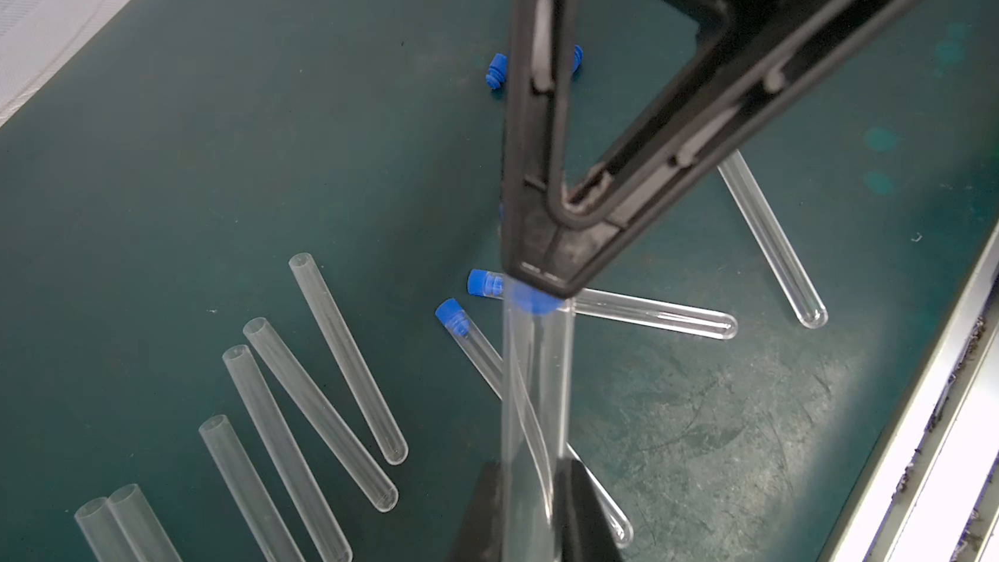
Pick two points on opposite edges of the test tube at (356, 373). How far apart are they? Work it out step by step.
True size ~ 15.5 cm
Opposite edges: (296, 254), (401, 462)
Size in the image = sqrt((401 - 296)**2 + (462 - 254)**2) = 233 px
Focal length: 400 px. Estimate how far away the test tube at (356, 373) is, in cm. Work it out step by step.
Depth = focal length * true size / size in the image = 400 * 15.5 / 233 = 26.6 cm
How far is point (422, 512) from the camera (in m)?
0.225
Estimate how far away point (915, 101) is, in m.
0.250
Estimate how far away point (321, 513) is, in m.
0.232
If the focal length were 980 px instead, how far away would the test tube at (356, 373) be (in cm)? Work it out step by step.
Depth = focal length * true size / size in the image = 980 * 15.5 / 233 = 65.2 cm
